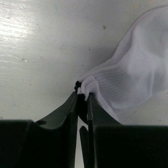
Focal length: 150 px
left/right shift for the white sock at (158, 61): right by 80 mm
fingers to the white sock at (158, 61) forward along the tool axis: 34 mm
